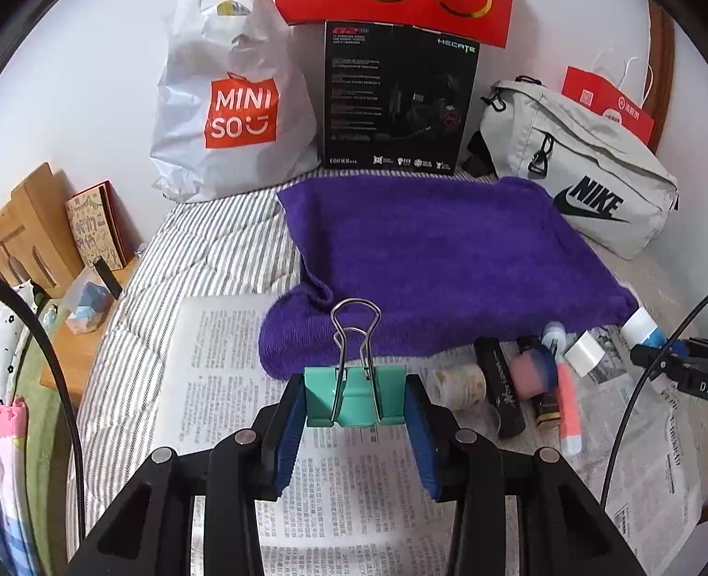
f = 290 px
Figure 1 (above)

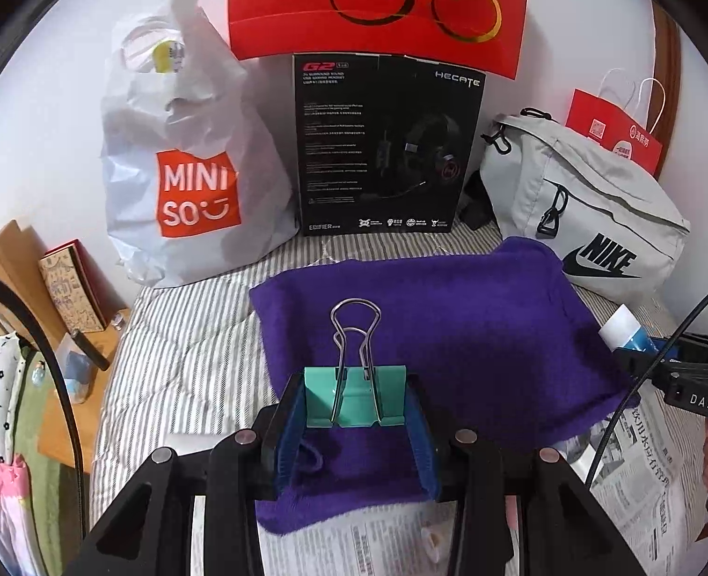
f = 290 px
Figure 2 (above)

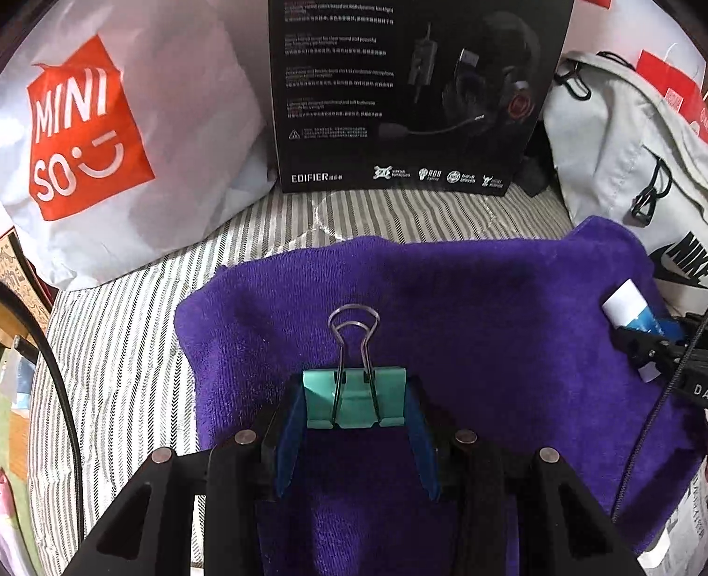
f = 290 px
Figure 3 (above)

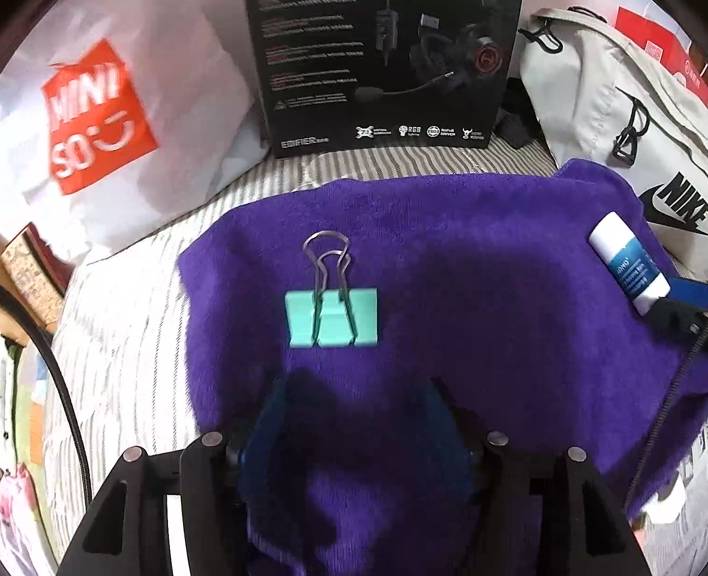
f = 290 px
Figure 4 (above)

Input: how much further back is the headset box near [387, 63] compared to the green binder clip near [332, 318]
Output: about 4.1 centimeters
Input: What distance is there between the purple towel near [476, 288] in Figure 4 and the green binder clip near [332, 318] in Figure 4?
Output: about 8.2 centimeters
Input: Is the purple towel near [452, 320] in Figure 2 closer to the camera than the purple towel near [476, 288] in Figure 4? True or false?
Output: false
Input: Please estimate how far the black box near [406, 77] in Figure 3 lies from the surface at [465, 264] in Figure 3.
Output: about 12.9 centimeters
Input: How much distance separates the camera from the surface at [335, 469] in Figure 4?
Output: about 10.5 centimeters
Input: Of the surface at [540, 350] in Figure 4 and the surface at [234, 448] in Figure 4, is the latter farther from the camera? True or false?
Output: false
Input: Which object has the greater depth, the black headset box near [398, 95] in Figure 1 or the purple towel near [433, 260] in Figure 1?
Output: the black headset box
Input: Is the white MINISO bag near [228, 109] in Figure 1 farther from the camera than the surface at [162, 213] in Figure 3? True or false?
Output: true
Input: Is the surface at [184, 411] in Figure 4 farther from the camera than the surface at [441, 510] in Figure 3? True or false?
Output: true
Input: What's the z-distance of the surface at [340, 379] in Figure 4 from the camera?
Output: about 12.7 centimeters
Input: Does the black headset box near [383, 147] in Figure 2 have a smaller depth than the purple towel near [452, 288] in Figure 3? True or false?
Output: false
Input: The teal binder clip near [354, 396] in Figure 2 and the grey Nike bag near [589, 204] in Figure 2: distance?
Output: about 36.9 centimeters
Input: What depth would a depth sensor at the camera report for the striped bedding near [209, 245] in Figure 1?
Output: about 29.0 centimeters
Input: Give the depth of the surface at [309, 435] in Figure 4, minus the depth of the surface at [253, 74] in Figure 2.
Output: -13.9 centimeters
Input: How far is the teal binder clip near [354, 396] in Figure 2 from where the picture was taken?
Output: about 10.8 centimeters
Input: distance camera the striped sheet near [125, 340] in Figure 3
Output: about 14.1 centimeters
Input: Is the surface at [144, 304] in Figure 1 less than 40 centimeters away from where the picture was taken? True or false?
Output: true
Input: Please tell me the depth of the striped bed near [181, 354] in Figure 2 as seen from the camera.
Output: about 24.6 centimeters
